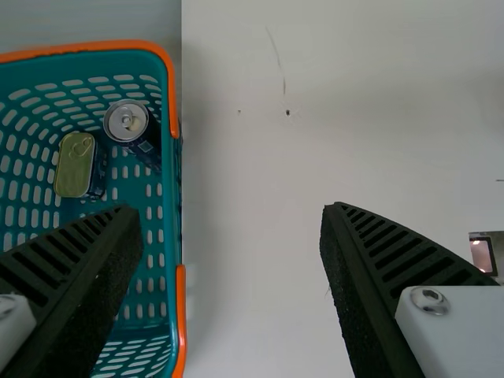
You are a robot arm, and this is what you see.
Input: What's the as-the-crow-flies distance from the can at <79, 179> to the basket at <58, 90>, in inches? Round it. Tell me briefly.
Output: Between the can at <79, 179> and the basket at <58, 90>, the distance is 5 inches.
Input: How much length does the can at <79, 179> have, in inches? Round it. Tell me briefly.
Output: The span of the can at <79, 179> along its longest direction is 4 inches.
